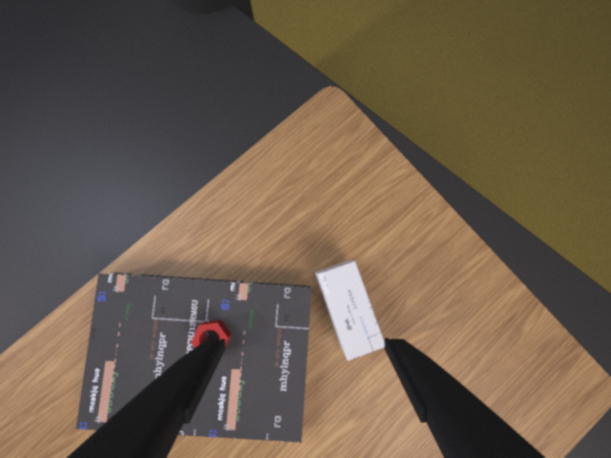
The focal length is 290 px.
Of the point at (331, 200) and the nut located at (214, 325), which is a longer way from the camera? The point at (331, 200)
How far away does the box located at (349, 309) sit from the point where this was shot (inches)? 9.2 inches
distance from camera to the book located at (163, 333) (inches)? 9.6 inches
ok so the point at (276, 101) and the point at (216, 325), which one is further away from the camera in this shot The point at (276, 101)
